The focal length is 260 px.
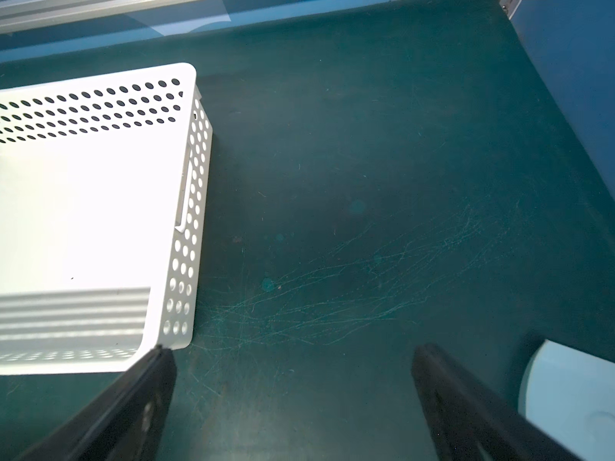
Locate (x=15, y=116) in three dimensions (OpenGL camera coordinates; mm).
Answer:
(-361, 131, -287)

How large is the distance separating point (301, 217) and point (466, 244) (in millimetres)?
166

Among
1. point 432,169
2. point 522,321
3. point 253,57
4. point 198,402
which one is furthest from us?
point 253,57

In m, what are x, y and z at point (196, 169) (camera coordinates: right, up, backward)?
(-0.115, 0.059, -0.255)

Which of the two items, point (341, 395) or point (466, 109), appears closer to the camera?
point (341, 395)

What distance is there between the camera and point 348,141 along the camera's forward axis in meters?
0.31

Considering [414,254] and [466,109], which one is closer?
[414,254]

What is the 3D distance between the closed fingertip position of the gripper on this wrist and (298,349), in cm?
15.0

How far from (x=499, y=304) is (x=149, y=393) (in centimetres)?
28.1

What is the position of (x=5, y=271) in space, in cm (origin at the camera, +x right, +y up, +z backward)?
(-33.6, -4.2, -26.3)

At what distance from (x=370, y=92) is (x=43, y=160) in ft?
1.44

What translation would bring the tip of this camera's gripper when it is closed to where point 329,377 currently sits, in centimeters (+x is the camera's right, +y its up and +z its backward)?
(2.5, -7.0, -13.3)

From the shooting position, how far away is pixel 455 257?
26.6cm

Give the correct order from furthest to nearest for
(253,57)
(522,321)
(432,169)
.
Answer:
(253,57), (432,169), (522,321)

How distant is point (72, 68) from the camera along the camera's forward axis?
1.243 ft

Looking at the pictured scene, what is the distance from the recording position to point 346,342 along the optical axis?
0.24 meters

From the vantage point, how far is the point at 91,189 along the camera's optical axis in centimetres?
29.6

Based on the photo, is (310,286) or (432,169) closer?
(310,286)

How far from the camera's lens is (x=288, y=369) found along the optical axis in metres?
0.23

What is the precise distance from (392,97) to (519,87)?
15.4cm

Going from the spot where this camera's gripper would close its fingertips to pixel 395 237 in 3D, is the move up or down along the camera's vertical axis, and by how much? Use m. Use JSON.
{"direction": "up", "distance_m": 0.041}

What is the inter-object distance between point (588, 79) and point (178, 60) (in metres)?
0.51

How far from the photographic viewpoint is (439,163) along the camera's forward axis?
0.991ft

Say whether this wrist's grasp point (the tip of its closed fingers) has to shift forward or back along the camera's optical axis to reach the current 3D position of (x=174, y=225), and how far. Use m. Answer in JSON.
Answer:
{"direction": "forward", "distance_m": 0.096}

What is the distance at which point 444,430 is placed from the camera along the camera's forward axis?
8.7 centimetres

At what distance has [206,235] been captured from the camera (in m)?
0.27

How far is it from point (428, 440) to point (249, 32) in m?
0.51
